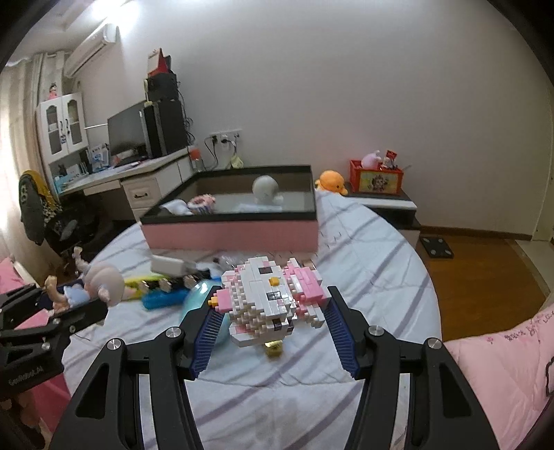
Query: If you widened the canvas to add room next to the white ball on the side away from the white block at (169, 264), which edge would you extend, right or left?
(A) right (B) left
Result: A
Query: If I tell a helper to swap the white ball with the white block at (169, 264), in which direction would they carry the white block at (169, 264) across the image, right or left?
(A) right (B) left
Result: A
